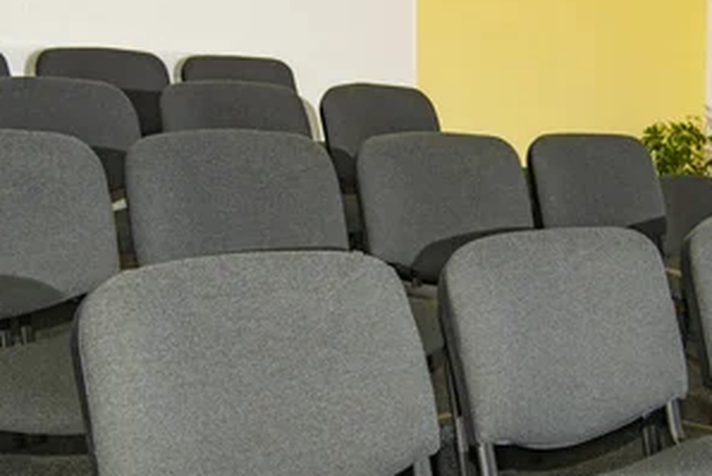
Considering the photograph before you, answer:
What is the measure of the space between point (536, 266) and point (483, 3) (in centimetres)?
374

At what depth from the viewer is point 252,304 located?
1.46 metres

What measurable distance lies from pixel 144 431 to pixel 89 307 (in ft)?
0.52

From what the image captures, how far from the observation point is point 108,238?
2312 millimetres

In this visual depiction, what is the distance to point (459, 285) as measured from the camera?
65.1 inches

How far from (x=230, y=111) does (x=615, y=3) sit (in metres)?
3.34

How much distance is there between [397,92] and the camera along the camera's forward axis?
3.70 metres

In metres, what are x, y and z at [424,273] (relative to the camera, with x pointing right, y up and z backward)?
(0.16, -0.08, -2.62)

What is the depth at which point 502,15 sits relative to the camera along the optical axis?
5.40 metres

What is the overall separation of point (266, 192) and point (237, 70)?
172cm

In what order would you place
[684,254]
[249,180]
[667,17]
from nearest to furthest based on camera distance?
1. [684,254]
2. [249,180]
3. [667,17]

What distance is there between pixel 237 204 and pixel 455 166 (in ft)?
2.06

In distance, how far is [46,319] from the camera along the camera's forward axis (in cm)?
303

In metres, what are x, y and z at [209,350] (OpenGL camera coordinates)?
(-0.18, -0.14, -1.40)

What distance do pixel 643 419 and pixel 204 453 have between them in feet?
3.27

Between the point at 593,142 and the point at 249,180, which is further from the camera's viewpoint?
the point at 593,142

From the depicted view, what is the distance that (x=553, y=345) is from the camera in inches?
68.7

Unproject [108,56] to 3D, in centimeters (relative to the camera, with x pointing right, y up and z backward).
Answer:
(-81, 60, -381)

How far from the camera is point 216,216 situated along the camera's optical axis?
2.33m

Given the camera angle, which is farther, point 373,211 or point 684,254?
point 373,211

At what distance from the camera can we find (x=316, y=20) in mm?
4660

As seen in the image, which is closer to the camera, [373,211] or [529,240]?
[529,240]

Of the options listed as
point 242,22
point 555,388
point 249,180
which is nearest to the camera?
point 555,388
